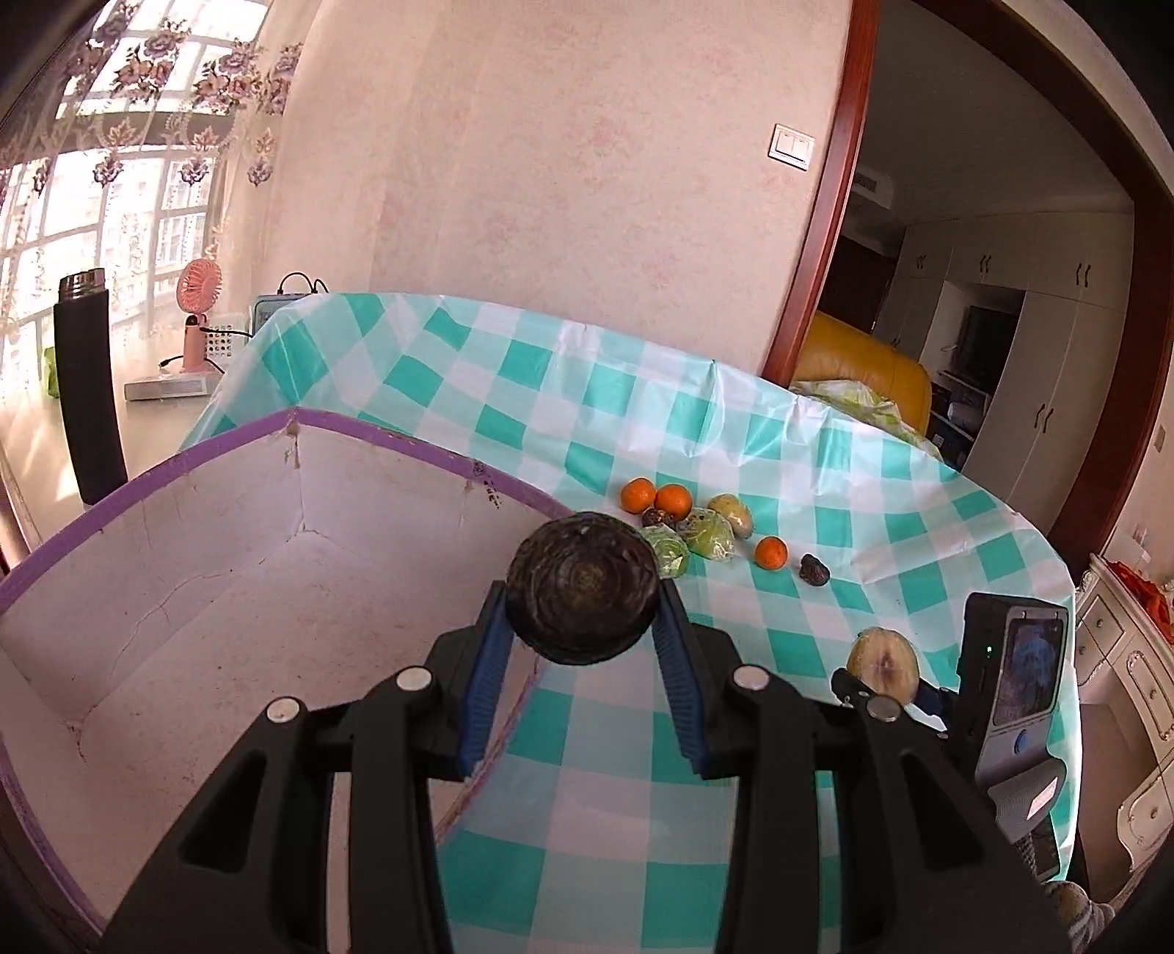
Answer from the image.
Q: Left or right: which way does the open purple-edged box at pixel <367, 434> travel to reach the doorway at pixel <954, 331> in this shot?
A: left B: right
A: B: right
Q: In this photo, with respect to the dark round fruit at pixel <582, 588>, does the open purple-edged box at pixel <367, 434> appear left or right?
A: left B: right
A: A: left
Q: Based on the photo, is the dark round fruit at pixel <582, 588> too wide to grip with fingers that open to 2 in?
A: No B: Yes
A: A: No
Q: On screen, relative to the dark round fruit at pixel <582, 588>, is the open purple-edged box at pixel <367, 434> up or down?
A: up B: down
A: A: up
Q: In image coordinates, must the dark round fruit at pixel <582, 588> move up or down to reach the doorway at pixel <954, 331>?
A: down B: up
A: B: up
